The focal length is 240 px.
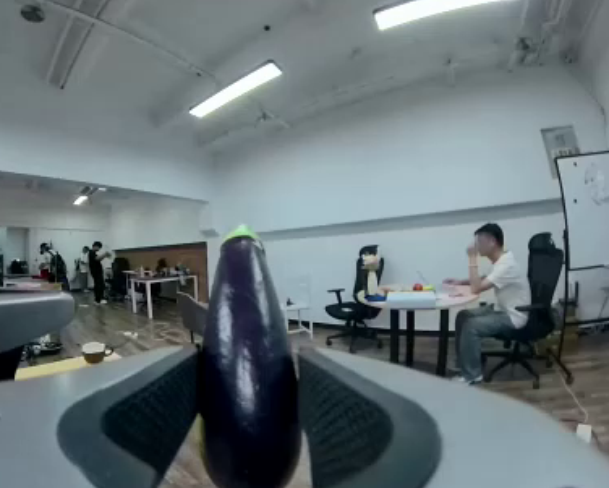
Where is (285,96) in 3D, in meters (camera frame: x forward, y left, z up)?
(3.222, 0.199, 2.118)

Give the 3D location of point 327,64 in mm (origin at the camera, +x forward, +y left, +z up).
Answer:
(2663, -377, 2194)

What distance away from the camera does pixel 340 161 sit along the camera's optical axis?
11.151ft

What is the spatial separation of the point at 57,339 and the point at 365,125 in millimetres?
5380

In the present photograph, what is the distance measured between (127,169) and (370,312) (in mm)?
3792

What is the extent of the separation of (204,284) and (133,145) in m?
3.185

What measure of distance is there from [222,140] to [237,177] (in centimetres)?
72.3

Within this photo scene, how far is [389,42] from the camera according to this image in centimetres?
234.6

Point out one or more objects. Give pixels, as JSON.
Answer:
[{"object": "eggplant", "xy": [250, 368]}]

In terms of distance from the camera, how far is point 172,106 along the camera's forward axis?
3.093m

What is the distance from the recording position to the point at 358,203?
334.5 centimetres

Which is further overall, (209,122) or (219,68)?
(209,122)

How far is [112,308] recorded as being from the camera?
4.501 m

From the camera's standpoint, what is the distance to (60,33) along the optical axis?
1.312 metres

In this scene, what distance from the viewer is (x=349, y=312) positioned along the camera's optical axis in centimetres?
290.1

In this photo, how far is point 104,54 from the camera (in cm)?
179.5

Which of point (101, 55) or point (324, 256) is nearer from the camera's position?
point (101, 55)

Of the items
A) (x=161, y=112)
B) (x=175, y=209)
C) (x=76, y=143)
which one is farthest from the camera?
(x=175, y=209)
